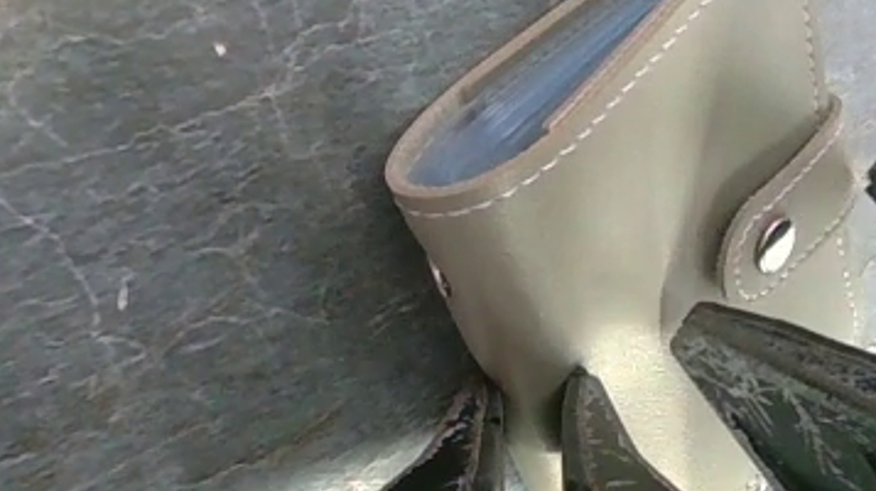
[request] which way should the gripper go, right or left, to line up with the grey wallet?
[reply] right
[request] Will a move to the left bring the gripper farther from the small metal snap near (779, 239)? Write 1 for yes and 0 for no.
[reply] 1
